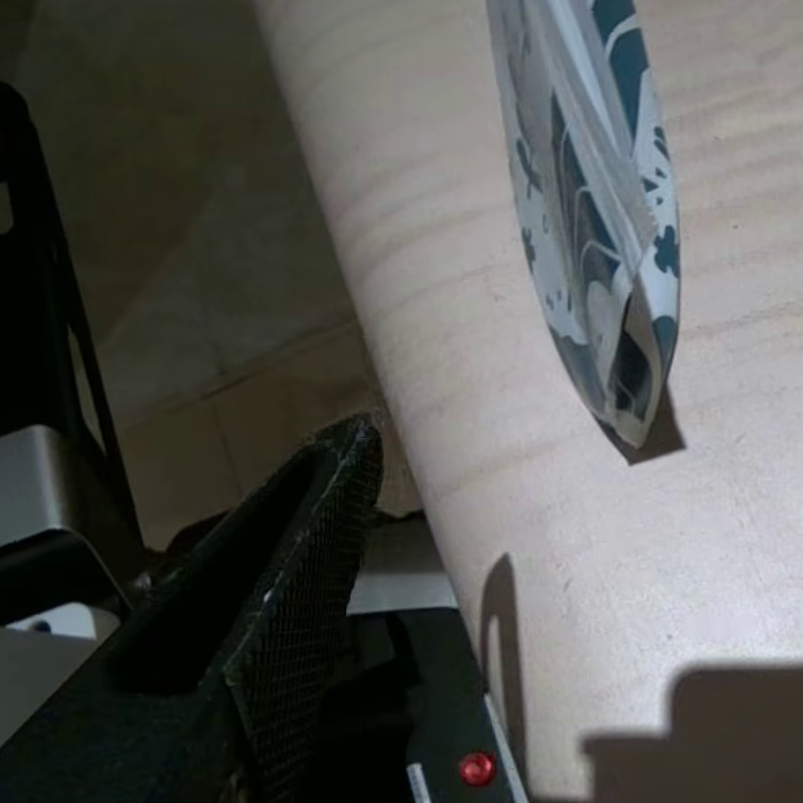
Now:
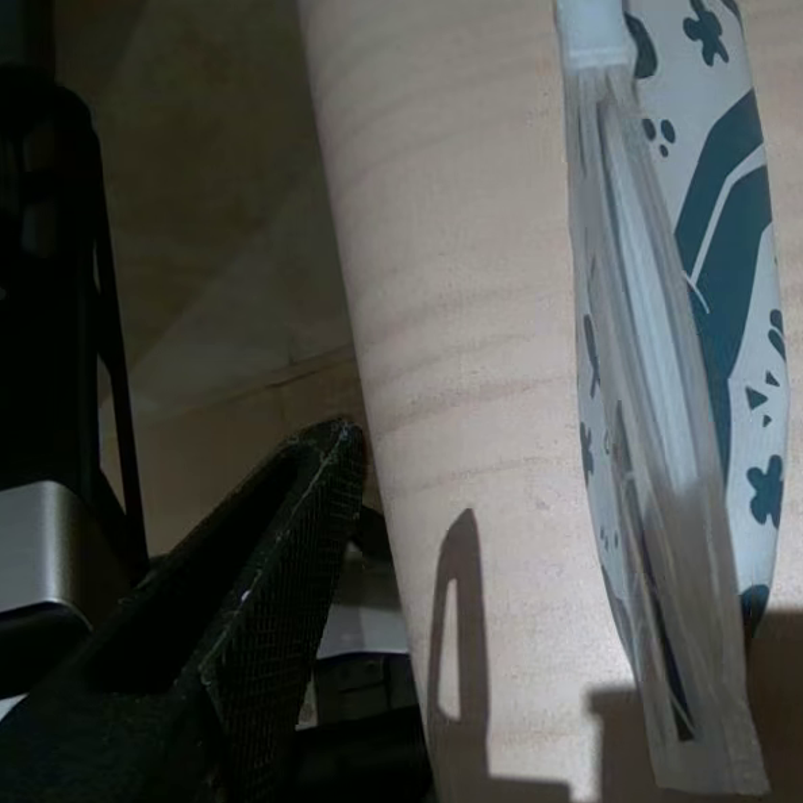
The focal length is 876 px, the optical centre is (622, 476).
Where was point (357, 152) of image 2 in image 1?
[309, 66]
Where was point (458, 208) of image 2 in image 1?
[401, 98]
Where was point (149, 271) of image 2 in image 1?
hidden
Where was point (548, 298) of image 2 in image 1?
[481, 156]
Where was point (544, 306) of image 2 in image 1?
[479, 162]
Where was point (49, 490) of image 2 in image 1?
[39, 433]
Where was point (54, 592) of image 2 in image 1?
[57, 520]
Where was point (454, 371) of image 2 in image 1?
[413, 220]
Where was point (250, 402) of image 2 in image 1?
[187, 412]
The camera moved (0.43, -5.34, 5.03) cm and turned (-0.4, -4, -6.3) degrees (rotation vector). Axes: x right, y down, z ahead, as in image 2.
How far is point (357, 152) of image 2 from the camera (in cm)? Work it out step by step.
Same point in image 1: (309, 66)
Lens distortion: small
With the camera's turn undone = (309, 66) rotated by (0.4, 4, 6.3) degrees = (421, 39)
Disparity in y = 39 - 152 = -113 px
Pixels from centre = 39 - 476 = -437 px
Depth = (focal length * move down - pixels from centre * move ahead) / disparity = (876 * (-5.34) - (-437) * 5.03) / (-113) = (-4677.84 - (-2198.11)) / (-113) = -2479.73 / (-113) = 21.9 cm
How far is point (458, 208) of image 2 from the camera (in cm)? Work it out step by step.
Same point in image 1: (401, 98)
Lens distortion: small
With the camera's turn undone = (401, 98) rotated by (0.4, 4, 6.3) degrees = (507, 77)
Disparity in y = 77 - 208 = -131 px
Pixels from centre = 77 - 476 = -399 px
Depth = (focal length * move down - pixels from centre * move ahead) / disparity = (876 * (-5.34) - (-399) * 5.03) / (-131) = (-4677.84 - (-2006.97)) / (-131) = -2670.87 / (-131) = 20.4 cm
